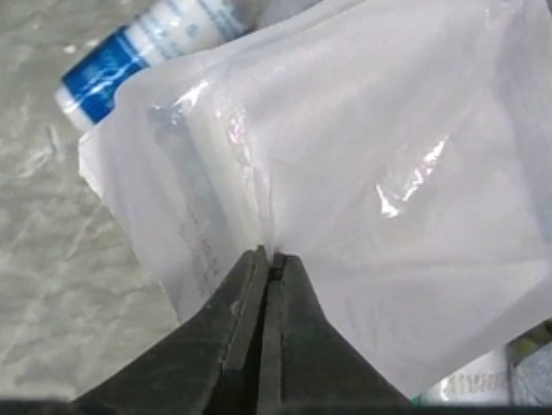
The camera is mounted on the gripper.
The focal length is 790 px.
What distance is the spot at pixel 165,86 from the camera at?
It's 164 millimetres away.
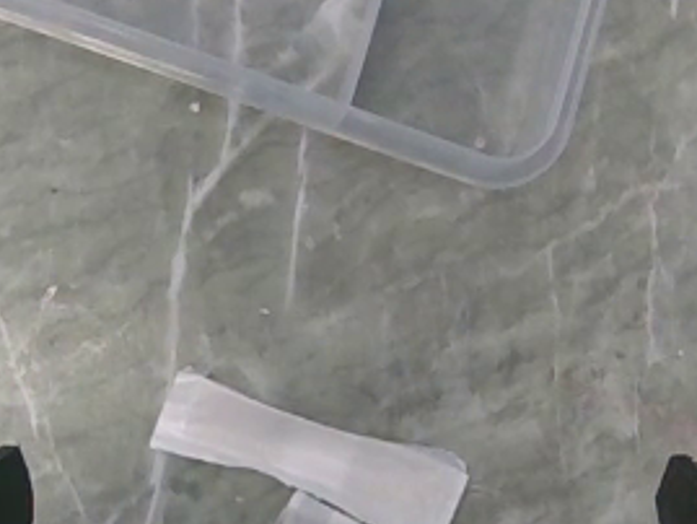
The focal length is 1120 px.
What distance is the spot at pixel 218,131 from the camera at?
It's 307 millimetres away.
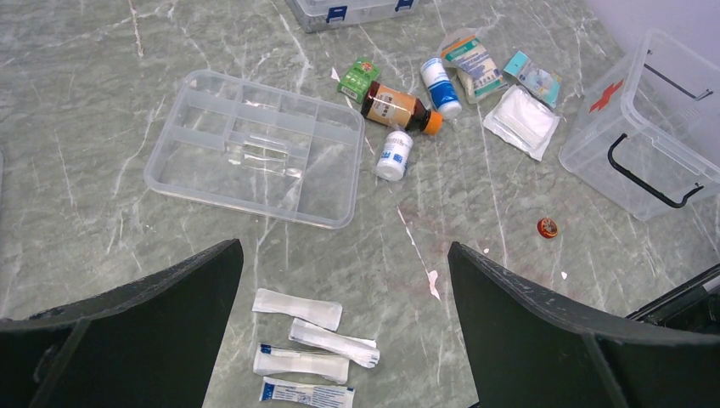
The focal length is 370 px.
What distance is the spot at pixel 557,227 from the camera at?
It's 474 millimetres away.
